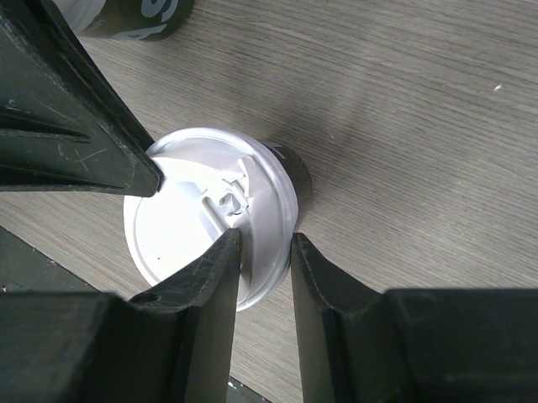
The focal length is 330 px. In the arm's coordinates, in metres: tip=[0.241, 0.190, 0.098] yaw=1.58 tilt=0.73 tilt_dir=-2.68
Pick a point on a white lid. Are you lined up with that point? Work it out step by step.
White lid: at (224, 182)
Where the gripper would land if lowered vertically: (264, 240)
Offset right in the picture ≈ -0.009 m
Offset up in the picture ≈ 0.029 m
Picture right, in the arm's axes = (cos(yaw), sin(yaw)) = (cos(1.58), sin(1.58)) = (-0.009, 1.000)
Picture up, in the arm's axes = (-sin(yaw), cos(yaw)) = (-1.000, -0.009)
Move = offset right × picture right + offset up × picture up = -0.009 × (-0.009, 1.000) + 0.029 × (-1.000, -0.009) = (-0.029, -0.009) m
New position = tip + move = (0.241, 0.190) + (-0.029, -0.009) = (0.212, 0.181) m
Length of the move = √((-0.029)² + (-0.009)²) = 0.030 m
Lined up (within 0.02 m)? 0.030 ≥ 0.02, so no
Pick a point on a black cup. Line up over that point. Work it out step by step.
Black cup: at (294, 165)
Where the gripper would land if lowered vertically: (264, 240)
Offset right in the picture ≈ -0.008 m, after correcting for the viewing angle (in raw pixels, the point is right of the landing spot)
Offset up in the picture ≈ 0.026 m
Picture right, in the arm's axes = (cos(yaw), sin(yaw)) = (cos(1.58), sin(1.58)) = (-0.009, 1.000)
Picture up, in the arm's axes = (-sin(yaw), cos(yaw)) = (-1.000, -0.009)
Move = offset right × picture right + offset up × picture up = -0.008 × (-0.009, 1.000) + 0.026 × (-1.000, -0.009) = (-0.026, -0.008) m
New position = tip + move = (0.241, 0.190) + (-0.026, -0.008) = (0.215, 0.182) m
Length of the move = √((-0.026)² + (-0.008)²) = 0.027 m
Lined up before moving (within 0.02 m)? 0.027 ≥ 0.02, so no
